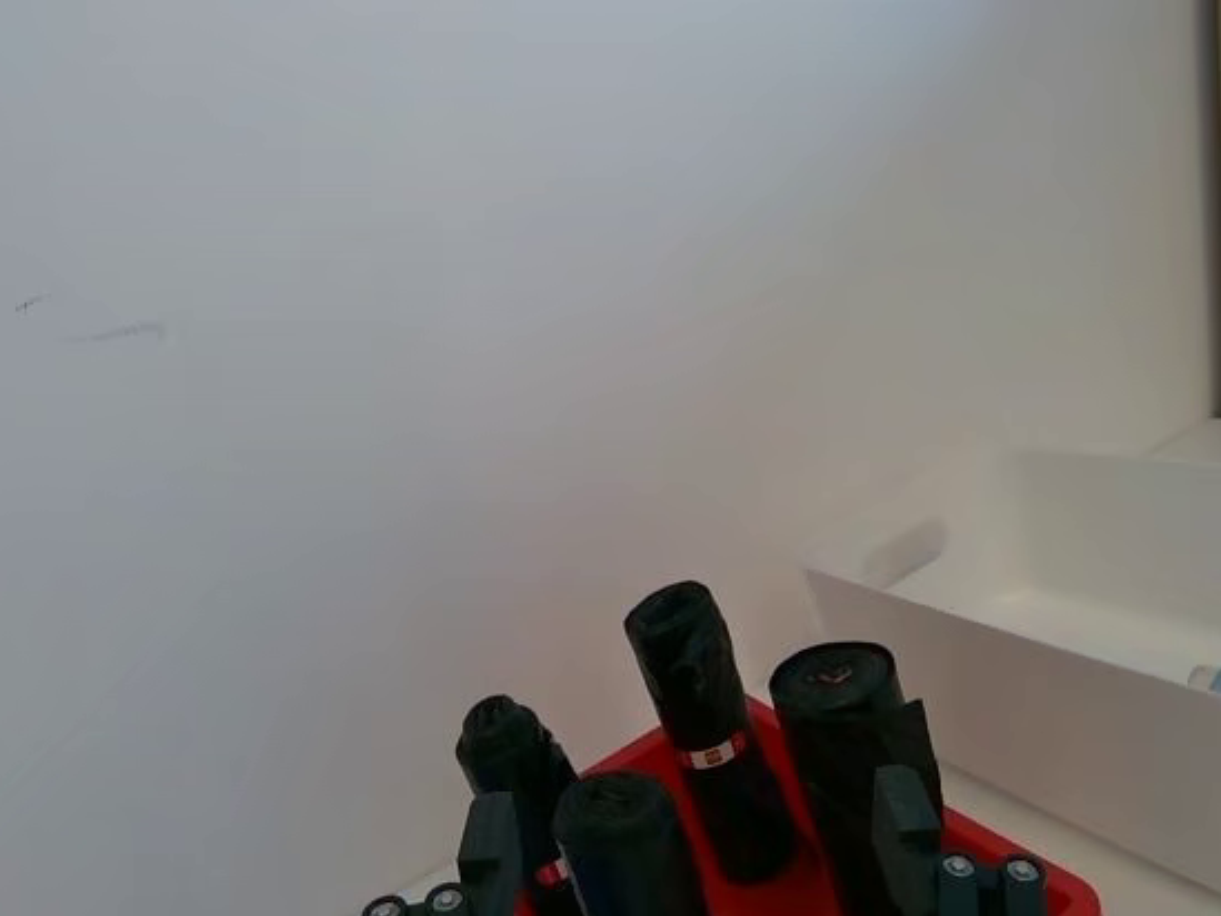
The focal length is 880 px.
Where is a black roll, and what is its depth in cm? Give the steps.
Location: (679, 634)
Edge pixels: (677, 747), (748, 720)
Size in pixels = √((748 − 677)² + (747 − 720)²) = 76 px
Real size ≈ 3.6 cm
Depth = focal length × real size / size in pixels = 880 × 3.6 / 76 = 41.7 cm
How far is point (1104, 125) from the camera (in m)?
0.72
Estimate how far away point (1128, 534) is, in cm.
54.3
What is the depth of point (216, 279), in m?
0.43
